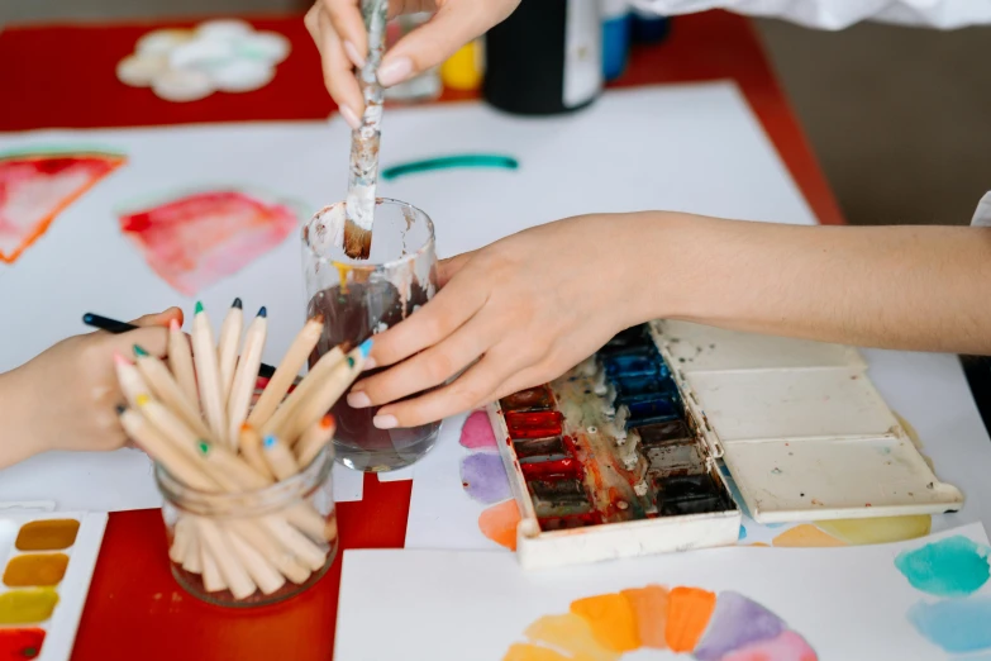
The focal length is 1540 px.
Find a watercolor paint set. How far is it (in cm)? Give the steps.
Position in the image: (686, 436)
Edge pixels: (504, 459), (903, 432)
Size in the image = √((903 - 504)² + (459 - 432)²) = 400 px
Real size ≈ 20.5 cm
Depth = focal length × real size / size in the image = 1540 × 20.5 / 400 = 78.9 cm
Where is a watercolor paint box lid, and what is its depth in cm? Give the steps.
Position in the image: (800, 427)
Edge pixels: (651, 331), (949, 510)
Size in the image = √((949 - 651)² + (510 - 331)²) = 348 px
Real size ≈ 18.2 cm
Depth = focal length × real size / size in the image = 1540 × 18.2 / 348 = 80.5 cm
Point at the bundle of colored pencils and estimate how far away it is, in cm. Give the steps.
Position in the image: (239, 443)
Edge pixels: (199, 304), (267, 593)
Size in the image = √((267 - 199)² + (593 - 304)²) = 297 px
Real size ≈ 13.4 cm
Depth = focal length × real size / size in the image = 1540 × 13.4 / 297 = 69.5 cm
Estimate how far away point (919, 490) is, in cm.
76.8
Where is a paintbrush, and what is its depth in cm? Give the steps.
Position in the image: (125, 328)
Edge pixels: (82, 315), (272, 369)
Size in the image = √((272 - 82)² + (369 - 315)²) = 198 px
Real size ≈ 9.4 cm
Depth = focal length × real size / size in the image = 1540 × 9.4 / 198 = 73.1 cm
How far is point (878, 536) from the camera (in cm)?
75.1
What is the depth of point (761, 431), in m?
0.80
